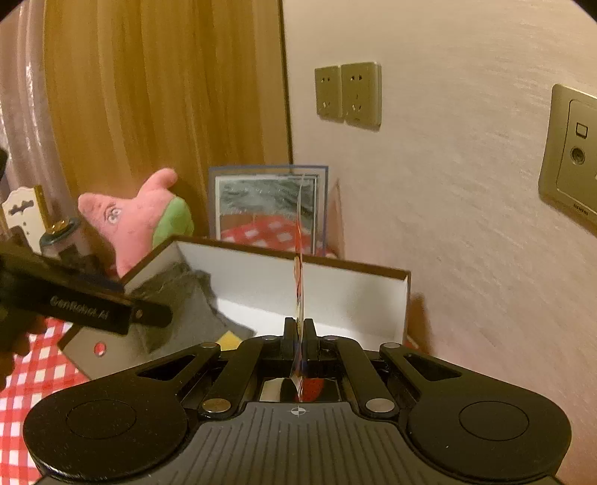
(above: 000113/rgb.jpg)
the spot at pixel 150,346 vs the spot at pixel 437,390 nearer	The spot at pixel 437,390.
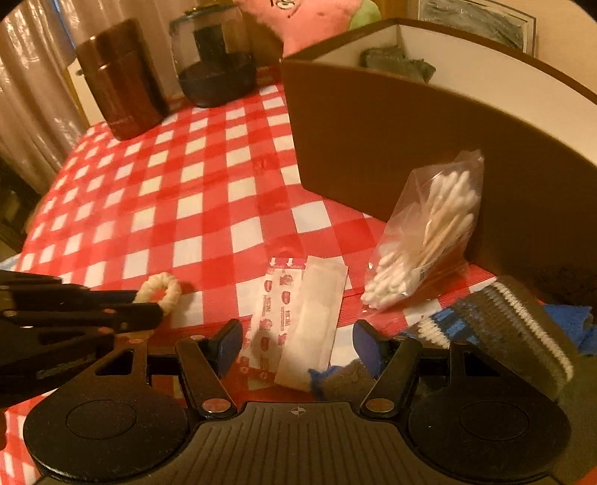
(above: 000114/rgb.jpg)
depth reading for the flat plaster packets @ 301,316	17.3 cm.
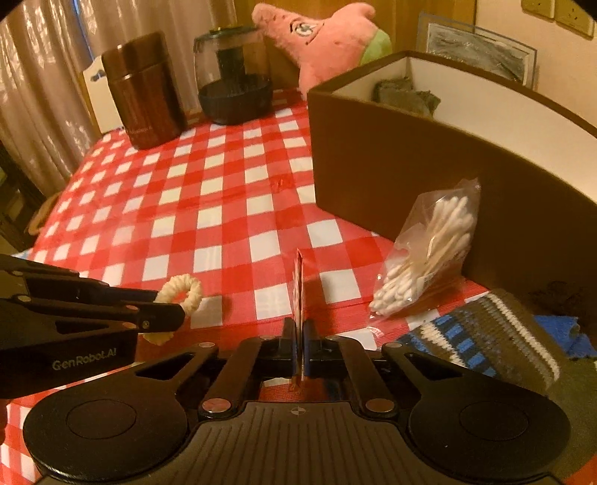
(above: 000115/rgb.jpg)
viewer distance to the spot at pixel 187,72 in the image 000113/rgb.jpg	41.7 cm.
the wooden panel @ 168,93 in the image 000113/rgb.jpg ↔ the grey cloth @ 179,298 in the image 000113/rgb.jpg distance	38.4 cm.
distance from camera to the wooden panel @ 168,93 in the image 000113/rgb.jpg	42.4 cm.
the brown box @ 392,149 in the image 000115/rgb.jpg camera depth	16.6 cm.
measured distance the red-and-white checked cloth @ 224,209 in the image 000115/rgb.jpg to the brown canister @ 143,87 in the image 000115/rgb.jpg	26.5 cm.
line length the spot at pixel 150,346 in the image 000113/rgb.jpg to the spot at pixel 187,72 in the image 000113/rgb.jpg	48.2 cm.
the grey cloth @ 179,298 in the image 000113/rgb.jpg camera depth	37.9 cm.
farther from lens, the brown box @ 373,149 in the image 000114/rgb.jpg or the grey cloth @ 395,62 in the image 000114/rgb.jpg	The grey cloth.
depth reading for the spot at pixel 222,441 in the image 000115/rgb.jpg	4.4 cm.
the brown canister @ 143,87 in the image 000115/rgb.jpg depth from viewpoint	31.8 cm.
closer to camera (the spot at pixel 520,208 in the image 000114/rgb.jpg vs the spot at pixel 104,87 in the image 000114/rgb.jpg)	The spot at pixel 520,208 in the image 000114/rgb.jpg.
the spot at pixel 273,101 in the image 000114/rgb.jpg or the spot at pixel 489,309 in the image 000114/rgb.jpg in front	The spot at pixel 489,309 in the image 000114/rgb.jpg.
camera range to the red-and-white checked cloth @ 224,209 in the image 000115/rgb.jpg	28.1 cm.
